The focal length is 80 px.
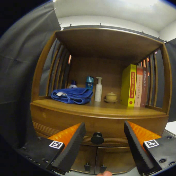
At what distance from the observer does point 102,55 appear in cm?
57.8

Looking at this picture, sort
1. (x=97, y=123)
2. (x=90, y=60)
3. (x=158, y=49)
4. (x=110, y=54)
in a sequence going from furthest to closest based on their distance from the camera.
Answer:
(x=90, y=60) → (x=110, y=54) → (x=158, y=49) → (x=97, y=123)

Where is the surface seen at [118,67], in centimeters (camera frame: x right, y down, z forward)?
(23.1, -18.5, 61.3)

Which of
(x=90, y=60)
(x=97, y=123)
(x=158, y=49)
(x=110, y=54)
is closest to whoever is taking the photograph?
(x=97, y=123)

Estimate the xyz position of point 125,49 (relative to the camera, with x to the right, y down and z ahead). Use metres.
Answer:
(0.217, -0.275, 0.431)

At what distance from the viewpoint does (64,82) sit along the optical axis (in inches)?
23.93

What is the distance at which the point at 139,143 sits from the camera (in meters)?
0.06

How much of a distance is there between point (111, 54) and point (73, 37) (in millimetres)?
291

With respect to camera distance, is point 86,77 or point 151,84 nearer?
point 151,84

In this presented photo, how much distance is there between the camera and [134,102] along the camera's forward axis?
0.41m

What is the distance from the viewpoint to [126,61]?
23.48 inches

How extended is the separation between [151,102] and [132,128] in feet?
1.26

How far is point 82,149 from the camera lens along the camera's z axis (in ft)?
0.76

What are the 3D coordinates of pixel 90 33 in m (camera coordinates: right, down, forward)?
(-0.006, -0.309, 0.337)

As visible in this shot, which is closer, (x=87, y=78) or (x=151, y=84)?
(x=151, y=84)

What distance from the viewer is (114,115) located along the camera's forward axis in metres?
0.24

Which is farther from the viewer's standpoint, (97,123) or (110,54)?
(110,54)

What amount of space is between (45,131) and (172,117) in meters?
1.53

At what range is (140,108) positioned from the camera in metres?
0.35

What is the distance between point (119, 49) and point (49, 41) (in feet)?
1.36

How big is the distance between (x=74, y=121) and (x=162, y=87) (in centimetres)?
125.1

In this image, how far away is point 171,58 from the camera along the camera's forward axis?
2.799 feet

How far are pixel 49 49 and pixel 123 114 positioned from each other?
453 mm
